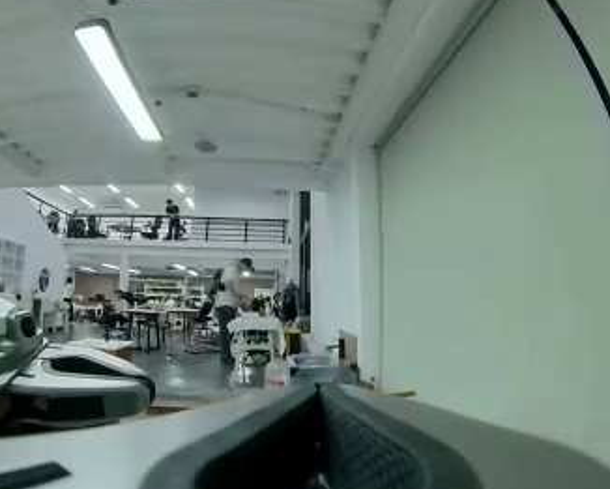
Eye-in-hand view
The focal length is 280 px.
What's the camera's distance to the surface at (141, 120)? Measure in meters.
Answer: 2.00 m
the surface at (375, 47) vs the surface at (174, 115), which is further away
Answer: The surface at (174, 115)
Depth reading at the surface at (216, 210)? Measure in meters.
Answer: 4.69 m
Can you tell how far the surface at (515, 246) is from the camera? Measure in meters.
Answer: 0.98 m
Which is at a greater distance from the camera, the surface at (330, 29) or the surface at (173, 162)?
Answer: The surface at (173, 162)
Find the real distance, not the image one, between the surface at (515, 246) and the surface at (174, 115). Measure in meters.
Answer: 2.82 m
